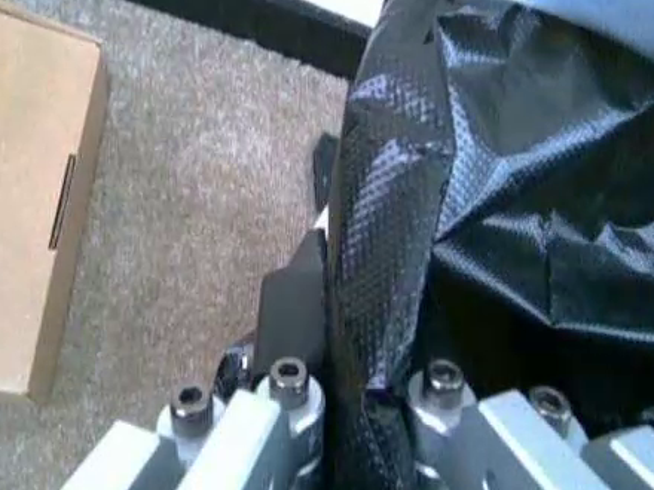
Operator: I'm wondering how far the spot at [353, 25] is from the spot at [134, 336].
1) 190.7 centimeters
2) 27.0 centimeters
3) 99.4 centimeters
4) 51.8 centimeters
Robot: 2)
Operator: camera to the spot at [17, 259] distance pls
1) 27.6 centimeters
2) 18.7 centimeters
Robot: 1)
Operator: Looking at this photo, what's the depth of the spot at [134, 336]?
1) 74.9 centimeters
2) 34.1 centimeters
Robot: 2)
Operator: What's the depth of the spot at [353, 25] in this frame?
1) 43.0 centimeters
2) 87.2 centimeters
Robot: 1)
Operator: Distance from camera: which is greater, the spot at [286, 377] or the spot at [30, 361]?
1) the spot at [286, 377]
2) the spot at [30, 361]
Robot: 2)
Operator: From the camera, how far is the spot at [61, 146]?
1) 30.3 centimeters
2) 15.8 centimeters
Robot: 1)
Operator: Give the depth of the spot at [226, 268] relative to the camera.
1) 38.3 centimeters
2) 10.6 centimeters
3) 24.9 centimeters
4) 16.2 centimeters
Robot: 1)
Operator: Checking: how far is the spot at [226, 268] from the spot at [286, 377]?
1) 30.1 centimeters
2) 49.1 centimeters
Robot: 1)
